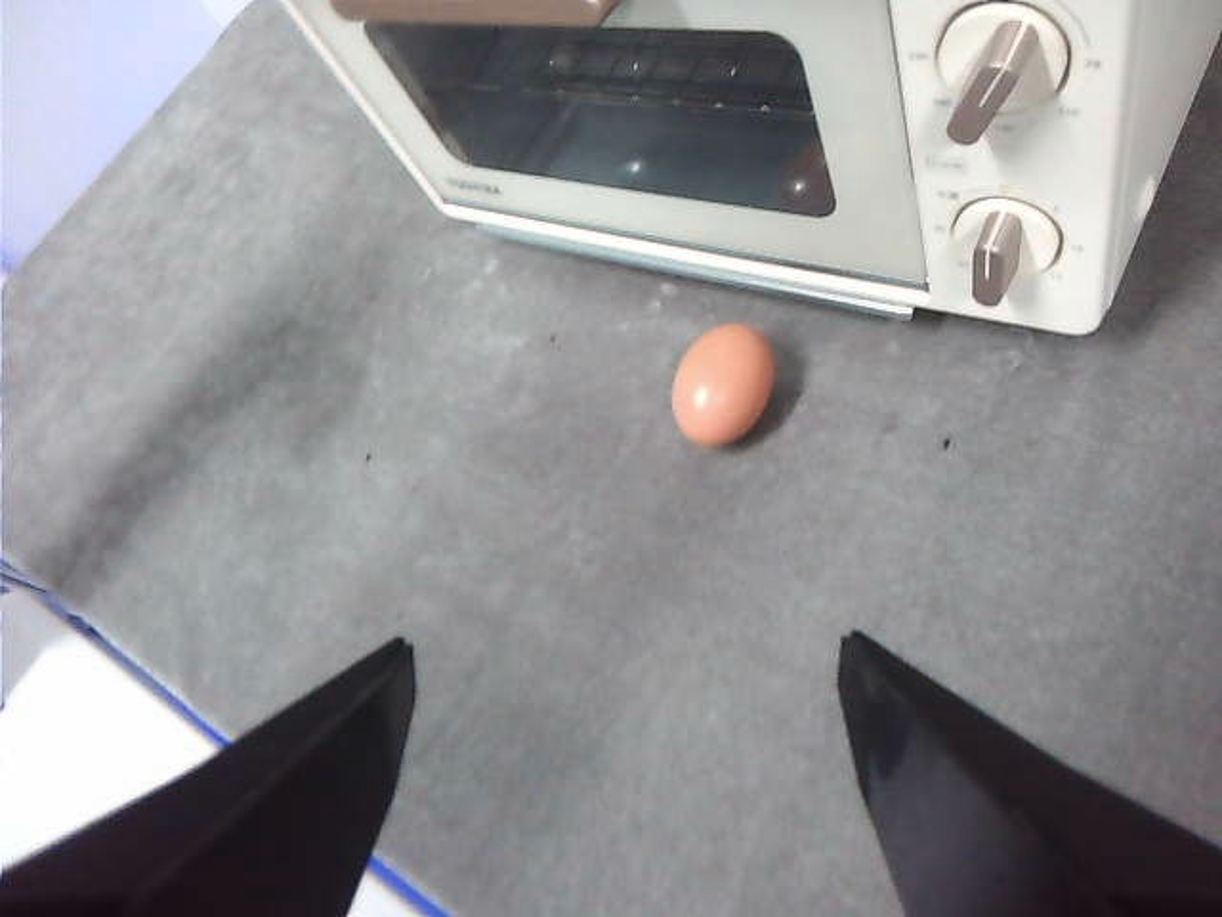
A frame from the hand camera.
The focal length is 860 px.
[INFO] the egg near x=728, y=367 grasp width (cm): 4.3
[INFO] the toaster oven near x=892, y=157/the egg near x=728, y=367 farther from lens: egg
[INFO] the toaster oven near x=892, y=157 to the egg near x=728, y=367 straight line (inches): 4.4
